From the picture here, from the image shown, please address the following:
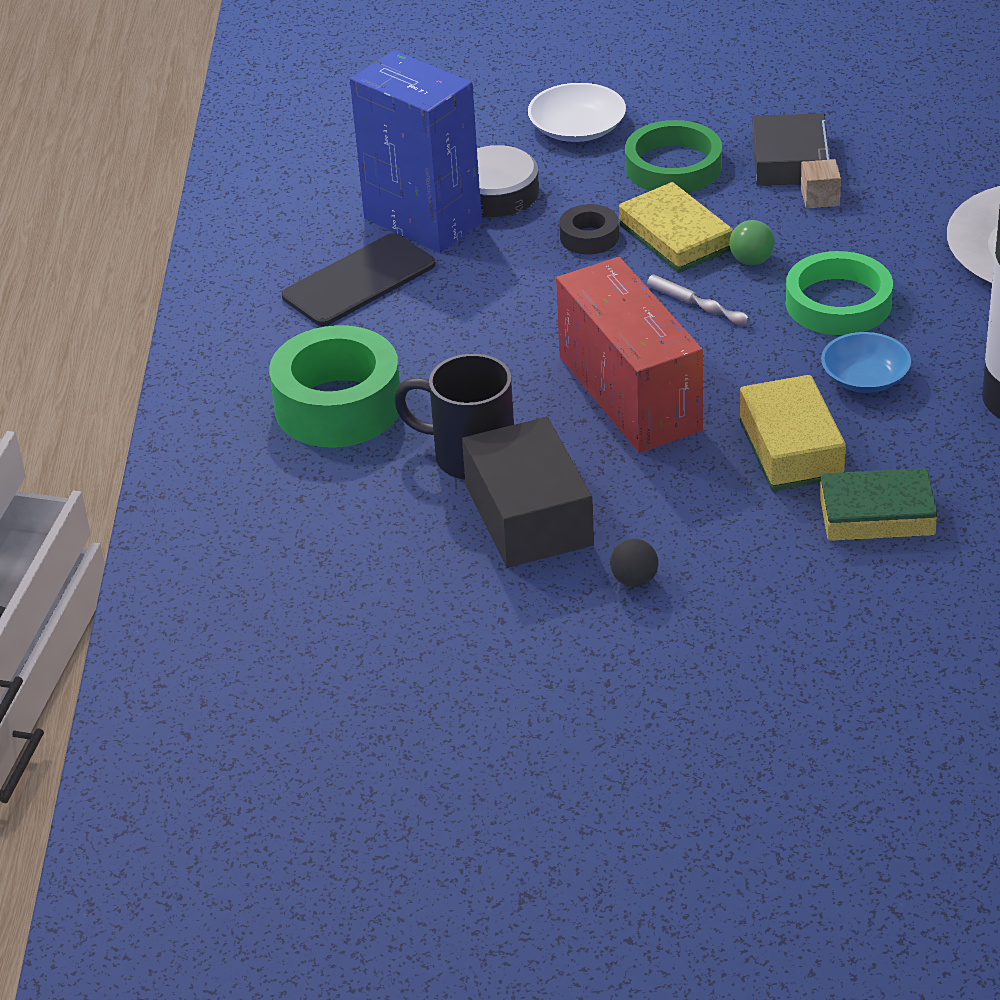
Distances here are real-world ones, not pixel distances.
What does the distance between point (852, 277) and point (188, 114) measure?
202.0 centimetres

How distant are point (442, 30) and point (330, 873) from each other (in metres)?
1.20

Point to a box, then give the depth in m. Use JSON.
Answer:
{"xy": [787, 146], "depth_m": 2.559}

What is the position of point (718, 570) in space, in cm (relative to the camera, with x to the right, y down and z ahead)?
(18.1, 5.9, 214.2)

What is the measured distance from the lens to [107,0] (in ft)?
14.80

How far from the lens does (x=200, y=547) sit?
2.20 m

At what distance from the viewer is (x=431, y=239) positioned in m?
2.50

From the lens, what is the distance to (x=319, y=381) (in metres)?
2.35

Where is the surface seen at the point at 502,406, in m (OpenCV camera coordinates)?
(0.002, -0.080, 2.207)

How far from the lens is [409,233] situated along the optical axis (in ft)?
8.25

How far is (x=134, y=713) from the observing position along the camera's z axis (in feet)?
6.73

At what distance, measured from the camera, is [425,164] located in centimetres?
244.0

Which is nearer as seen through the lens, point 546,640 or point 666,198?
point 546,640

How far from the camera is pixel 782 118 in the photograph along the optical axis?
2.60 meters

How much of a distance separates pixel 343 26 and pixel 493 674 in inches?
40.33

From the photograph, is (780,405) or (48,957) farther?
(780,405)

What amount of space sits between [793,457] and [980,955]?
0.52 metres
